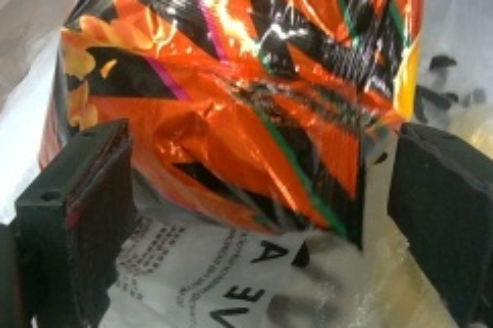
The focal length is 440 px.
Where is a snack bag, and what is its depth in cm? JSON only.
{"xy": [241, 29], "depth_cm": 13.4}
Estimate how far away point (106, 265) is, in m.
0.09
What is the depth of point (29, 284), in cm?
6.8
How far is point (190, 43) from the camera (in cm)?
12.0
